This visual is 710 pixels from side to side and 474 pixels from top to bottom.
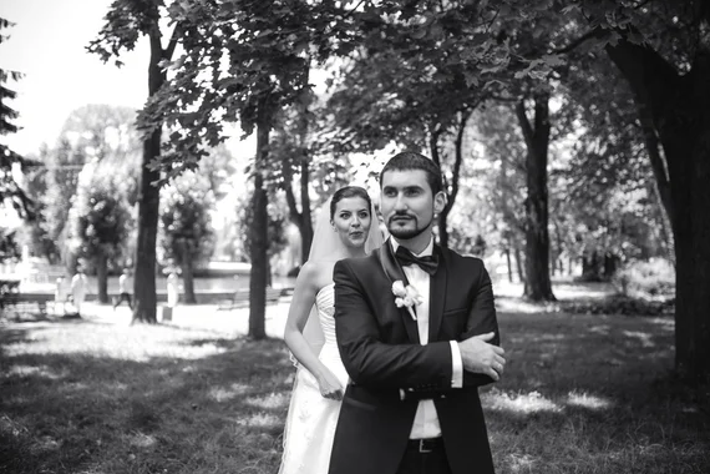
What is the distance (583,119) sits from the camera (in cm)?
1485

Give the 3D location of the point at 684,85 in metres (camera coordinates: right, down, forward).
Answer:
(4.62, -2.12, 7.73)

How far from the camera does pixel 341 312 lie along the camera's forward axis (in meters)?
2.44

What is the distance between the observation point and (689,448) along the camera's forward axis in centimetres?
564

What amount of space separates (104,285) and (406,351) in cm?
3396

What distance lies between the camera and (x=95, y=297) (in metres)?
38.5

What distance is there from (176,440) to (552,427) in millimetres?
4319

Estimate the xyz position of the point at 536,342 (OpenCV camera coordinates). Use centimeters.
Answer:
(415, 241, 1267)

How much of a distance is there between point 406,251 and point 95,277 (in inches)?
2138

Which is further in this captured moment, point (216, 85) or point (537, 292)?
point (537, 292)

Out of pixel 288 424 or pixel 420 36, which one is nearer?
pixel 288 424

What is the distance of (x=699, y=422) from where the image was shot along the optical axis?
6.41 meters

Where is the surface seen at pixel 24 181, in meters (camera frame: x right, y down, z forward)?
(-31.79, -5.33, 52.82)

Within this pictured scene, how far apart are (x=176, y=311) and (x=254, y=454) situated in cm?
2241

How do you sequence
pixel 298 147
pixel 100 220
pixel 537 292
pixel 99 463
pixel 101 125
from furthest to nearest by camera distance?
pixel 101 125 → pixel 100 220 → pixel 537 292 → pixel 298 147 → pixel 99 463

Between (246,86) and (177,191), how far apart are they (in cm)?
2882

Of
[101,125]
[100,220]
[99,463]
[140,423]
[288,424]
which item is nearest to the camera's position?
[288,424]

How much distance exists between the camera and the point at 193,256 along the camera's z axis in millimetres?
33590

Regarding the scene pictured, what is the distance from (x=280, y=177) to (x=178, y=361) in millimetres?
4219

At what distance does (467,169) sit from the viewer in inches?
1240

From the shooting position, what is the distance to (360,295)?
2.45 meters

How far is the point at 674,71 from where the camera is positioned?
780 cm

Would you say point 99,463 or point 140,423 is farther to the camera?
point 140,423
